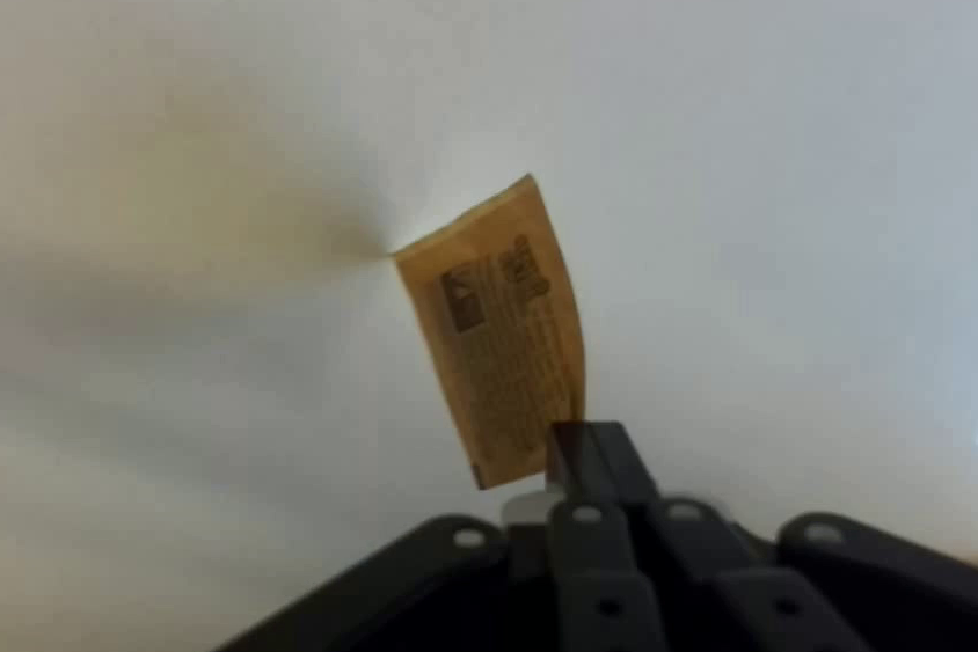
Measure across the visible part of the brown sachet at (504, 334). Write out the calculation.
Actual size ≈ 3.2 cm
Opposite edges: (433, 361), (577, 307)
Size in the image = √((577 - 433)² + (361 - 307)²) = 154 px
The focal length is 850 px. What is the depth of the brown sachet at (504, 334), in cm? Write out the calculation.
Distance from the camera = focal length × actual size / size in the image = 850 × 3.2 / 154 = 17.7 cm
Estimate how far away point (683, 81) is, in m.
0.194
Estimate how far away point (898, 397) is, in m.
0.277
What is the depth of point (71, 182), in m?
0.181
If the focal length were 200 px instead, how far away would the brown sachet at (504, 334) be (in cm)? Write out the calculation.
Distance from the camera = focal length × actual size / size in the image = 200 × 3.2 / 154 = 4.2 cm
